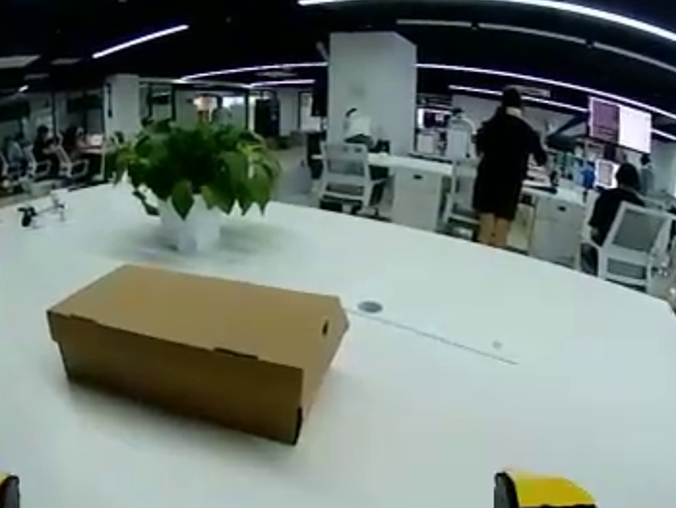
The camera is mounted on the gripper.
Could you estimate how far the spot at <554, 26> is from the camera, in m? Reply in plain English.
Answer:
From the viewpoint of this photo, the spot at <554, 26> is 3.955 meters away.
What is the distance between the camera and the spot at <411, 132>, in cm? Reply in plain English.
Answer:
The distance between the lens and the spot at <411, 132> is 583.2 centimeters.
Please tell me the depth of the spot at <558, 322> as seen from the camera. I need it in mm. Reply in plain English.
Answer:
The spot at <558, 322> sits 669 millimeters from the camera.
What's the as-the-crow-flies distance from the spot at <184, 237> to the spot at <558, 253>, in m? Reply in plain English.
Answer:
A string stretched from the spot at <184, 237> to the spot at <558, 253> would measure 2.790 meters.
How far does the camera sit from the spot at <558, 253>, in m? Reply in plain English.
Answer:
From the viewpoint of this photo, the spot at <558, 253> is 2.778 meters away.
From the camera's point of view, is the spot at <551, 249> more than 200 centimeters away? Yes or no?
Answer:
yes
